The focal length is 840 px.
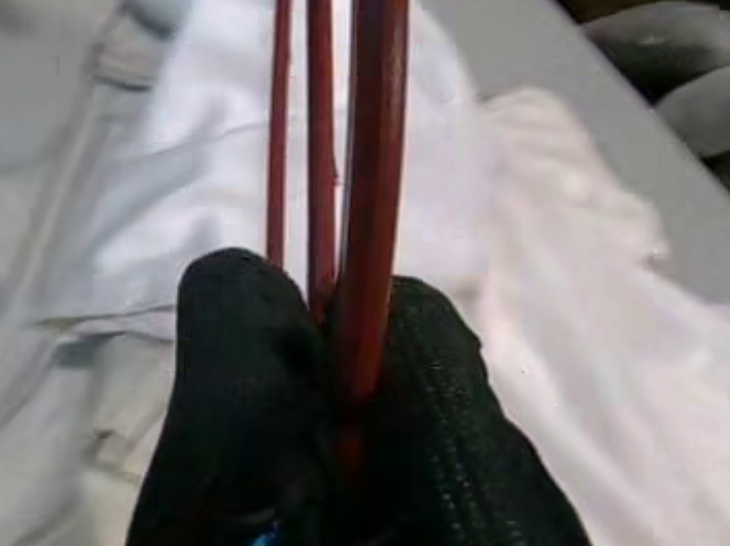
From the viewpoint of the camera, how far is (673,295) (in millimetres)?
507

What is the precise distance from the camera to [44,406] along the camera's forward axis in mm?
281

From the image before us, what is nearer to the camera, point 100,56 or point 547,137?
point 100,56

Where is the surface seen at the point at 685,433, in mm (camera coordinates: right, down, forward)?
(150, 76, 422)

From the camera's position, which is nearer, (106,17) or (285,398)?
(285,398)

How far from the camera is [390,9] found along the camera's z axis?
0.065 meters

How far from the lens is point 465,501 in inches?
2.48

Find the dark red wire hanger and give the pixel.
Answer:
(376, 56)

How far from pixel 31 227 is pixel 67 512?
155 millimetres

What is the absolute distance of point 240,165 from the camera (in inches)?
11.70

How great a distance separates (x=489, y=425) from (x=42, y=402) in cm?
24.6

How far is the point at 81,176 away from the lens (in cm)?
36.5

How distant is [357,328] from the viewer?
73 millimetres

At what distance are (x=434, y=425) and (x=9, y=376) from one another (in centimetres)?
25.1

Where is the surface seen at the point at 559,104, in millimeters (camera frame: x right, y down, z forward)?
(150, -132, 669)

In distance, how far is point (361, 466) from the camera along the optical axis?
7.1cm

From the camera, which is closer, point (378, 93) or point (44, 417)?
point (378, 93)

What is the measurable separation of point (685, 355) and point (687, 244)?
0.579 ft
